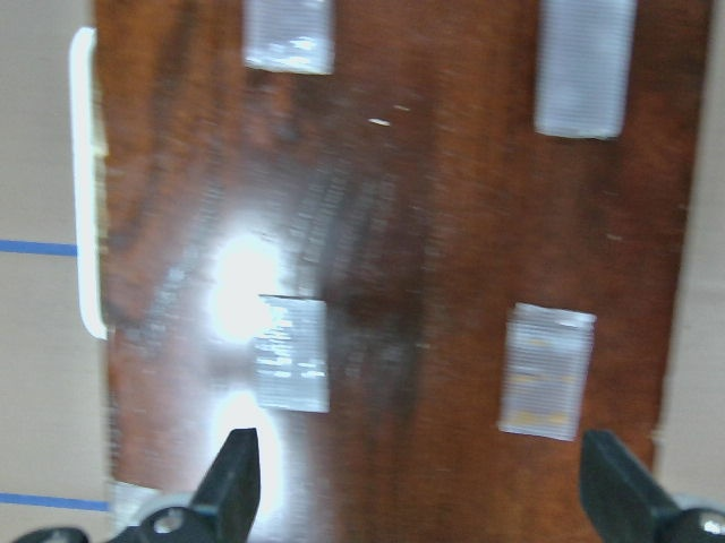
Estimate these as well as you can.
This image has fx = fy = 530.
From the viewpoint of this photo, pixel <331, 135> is 22 cm away.
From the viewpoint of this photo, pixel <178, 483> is 25 cm away.
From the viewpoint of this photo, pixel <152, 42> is 22 cm away.
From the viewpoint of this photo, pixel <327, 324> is 24 cm away.
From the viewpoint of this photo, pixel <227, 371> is 24 cm away.
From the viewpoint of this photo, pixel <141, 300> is 23 cm away.
